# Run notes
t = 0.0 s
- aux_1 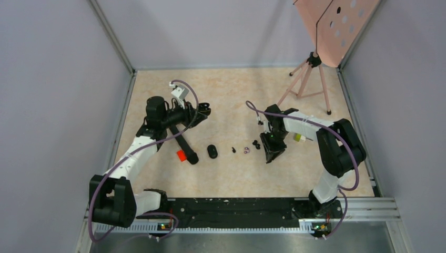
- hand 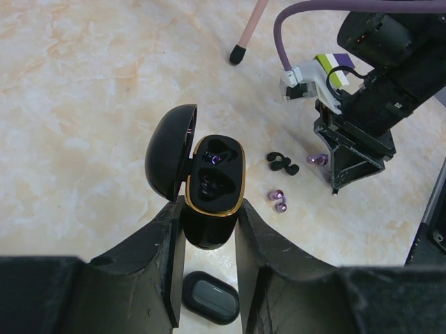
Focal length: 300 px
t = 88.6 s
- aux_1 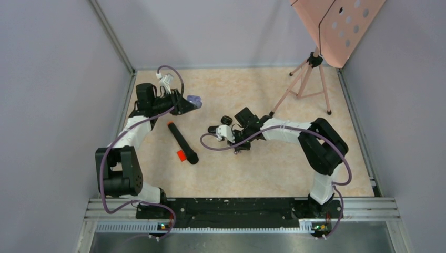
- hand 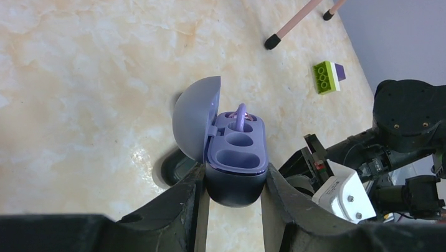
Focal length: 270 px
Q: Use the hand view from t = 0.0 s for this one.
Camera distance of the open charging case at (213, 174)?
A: Approximately 120 mm.
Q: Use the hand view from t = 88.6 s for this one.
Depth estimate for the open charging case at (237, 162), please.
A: Approximately 115 mm.
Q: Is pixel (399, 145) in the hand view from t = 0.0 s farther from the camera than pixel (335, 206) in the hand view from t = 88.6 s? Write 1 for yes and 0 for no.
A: 1
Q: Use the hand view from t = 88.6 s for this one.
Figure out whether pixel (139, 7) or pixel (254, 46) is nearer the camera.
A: Pixel (139, 7).
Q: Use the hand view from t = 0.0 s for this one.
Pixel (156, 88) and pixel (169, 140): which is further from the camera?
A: Pixel (156, 88).
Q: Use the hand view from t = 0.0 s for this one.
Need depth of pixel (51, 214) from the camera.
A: Approximately 284 mm.
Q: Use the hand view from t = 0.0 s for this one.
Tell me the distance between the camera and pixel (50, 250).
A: Approximately 272 mm.
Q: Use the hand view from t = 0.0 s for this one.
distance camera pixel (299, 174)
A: Approximately 432 mm.
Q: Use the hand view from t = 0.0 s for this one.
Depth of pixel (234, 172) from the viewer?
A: Approximately 122 mm.
